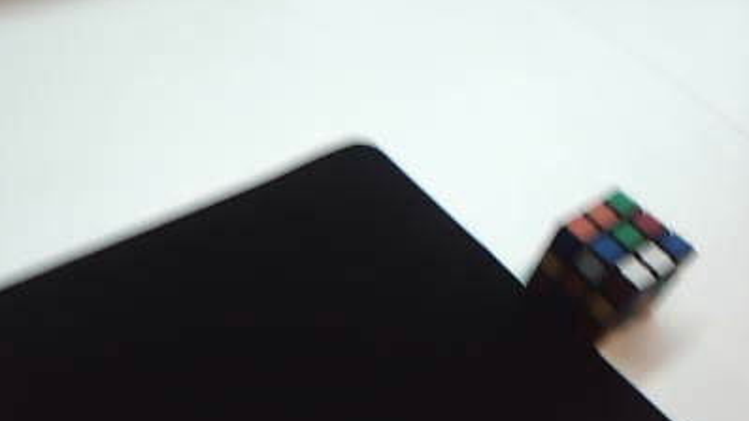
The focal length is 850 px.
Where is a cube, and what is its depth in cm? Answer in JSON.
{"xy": [610, 261], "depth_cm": 46.3}
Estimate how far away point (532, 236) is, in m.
0.549
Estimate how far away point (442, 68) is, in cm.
66.1
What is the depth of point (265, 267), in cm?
49.2
